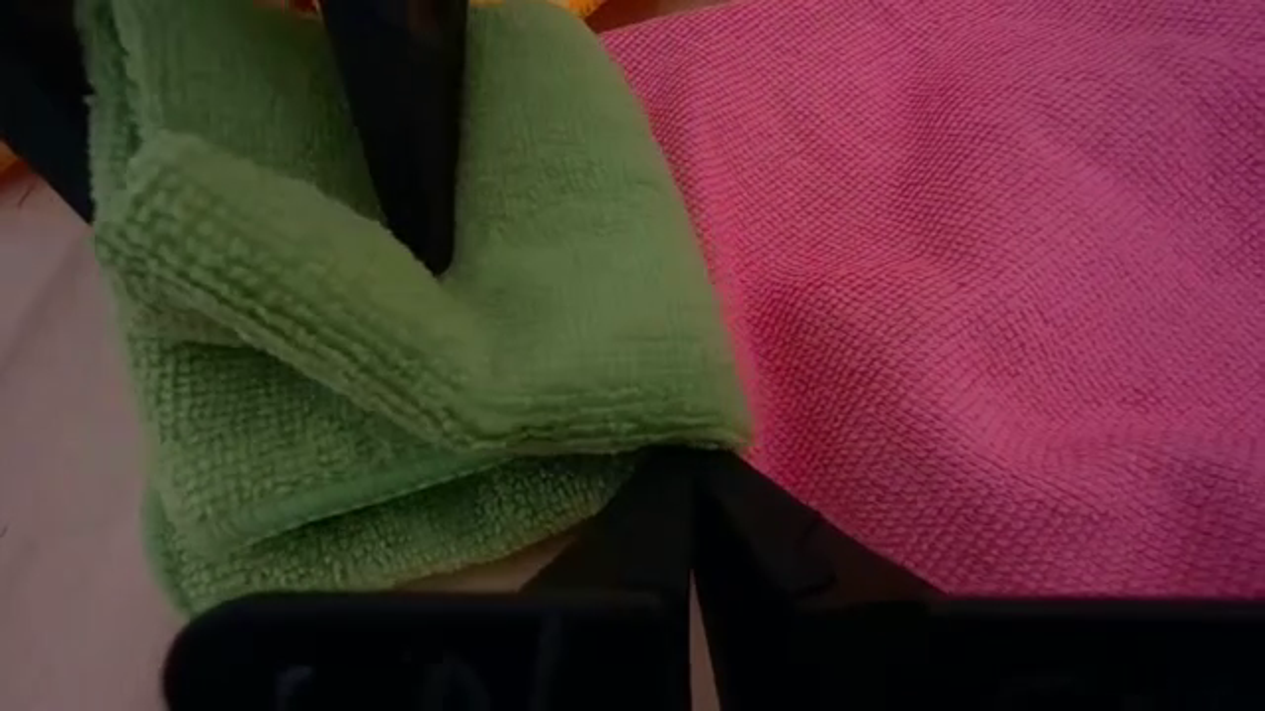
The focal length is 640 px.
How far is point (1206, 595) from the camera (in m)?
0.100
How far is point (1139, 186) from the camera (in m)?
0.132
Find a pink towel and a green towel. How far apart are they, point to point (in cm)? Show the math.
Pink towel: pixel (969, 166), depth ≈ 13.9 cm
Green towel: pixel (398, 413), depth ≈ 9.7 cm
Offset in the image plane ≈ 12.0 cm
Depth offset = 13.9 - 9.7 = 4.2 cm
Total distance = sqrt(offset in the image plane^2 + depth offset^2) = sqrt(12.0^2 + 4.2^2) = 12.7 cm
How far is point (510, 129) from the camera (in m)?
0.121
